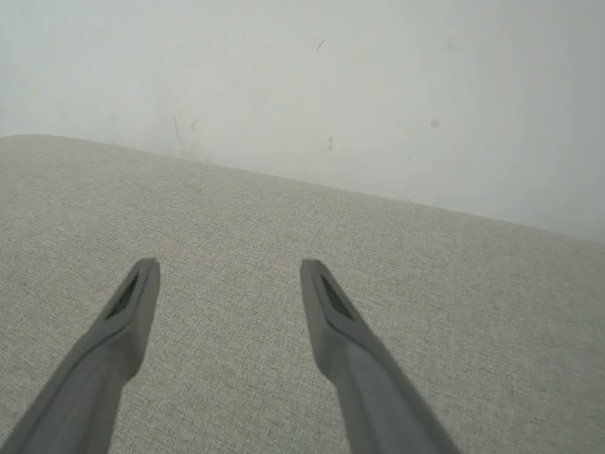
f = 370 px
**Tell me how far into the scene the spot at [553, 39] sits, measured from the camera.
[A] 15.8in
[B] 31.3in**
[A] 15.8in

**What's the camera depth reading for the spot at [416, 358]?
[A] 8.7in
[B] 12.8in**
[A] 8.7in

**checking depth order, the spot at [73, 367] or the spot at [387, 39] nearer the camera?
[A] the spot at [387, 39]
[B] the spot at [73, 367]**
[B] the spot at [73, 367]

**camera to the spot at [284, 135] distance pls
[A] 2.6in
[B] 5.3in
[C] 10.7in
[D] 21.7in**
[D] 21.7in

